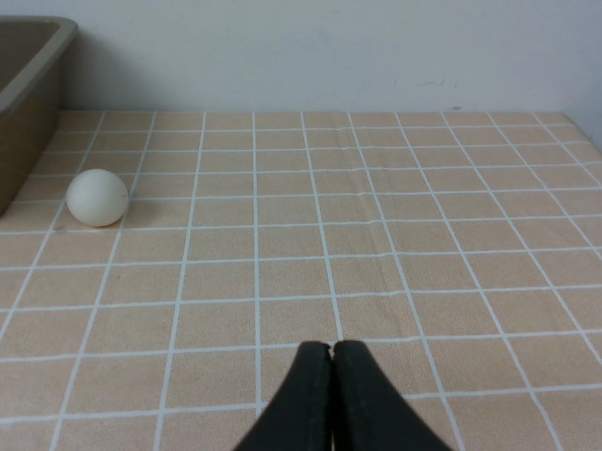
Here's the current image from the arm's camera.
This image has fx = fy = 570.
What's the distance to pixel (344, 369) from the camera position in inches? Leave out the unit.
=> 3.9
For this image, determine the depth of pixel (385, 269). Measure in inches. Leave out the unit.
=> 14.9
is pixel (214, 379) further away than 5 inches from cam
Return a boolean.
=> True
